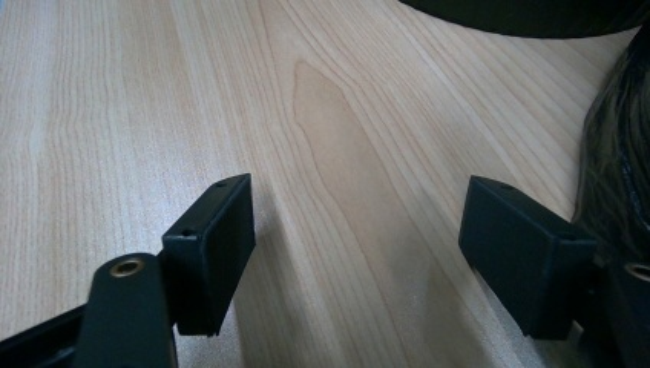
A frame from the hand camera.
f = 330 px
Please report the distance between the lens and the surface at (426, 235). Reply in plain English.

It's about 11 centimeters away.

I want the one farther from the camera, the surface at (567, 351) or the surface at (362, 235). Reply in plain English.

I think the surface at (362, 235).

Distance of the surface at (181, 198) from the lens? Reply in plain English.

Roughly 11 centimeters from the viewpoint.

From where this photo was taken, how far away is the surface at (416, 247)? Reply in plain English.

It's roughly 11 centimeters from the lens.

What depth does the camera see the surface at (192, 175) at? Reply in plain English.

Estimated at 12 centimeters.

